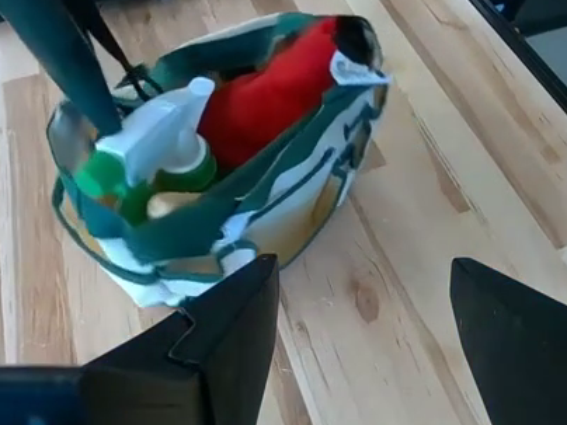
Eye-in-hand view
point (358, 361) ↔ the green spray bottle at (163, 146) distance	195mm.
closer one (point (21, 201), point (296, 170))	Point (296, 170).
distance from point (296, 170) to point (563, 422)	167mm.
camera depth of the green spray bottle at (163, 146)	207mm.
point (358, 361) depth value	308mm.
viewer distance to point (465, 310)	94mm.
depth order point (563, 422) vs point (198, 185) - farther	Point (198, 185).
